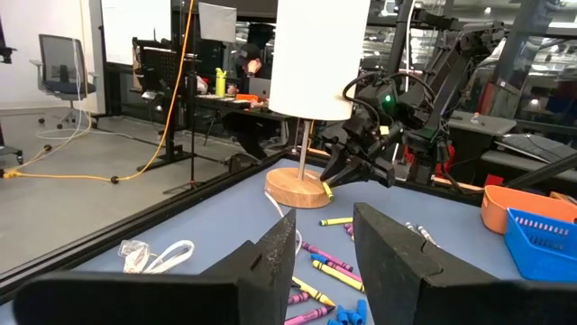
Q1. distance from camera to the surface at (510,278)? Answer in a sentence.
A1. It's roughly 0.414m from the lens.

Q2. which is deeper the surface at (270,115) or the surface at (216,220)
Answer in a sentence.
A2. The surface at (270,115) is deeper.

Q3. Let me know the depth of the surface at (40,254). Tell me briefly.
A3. About 1.486m from the camera.

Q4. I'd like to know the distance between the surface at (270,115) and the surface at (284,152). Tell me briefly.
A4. Somewhere around 1.324m.

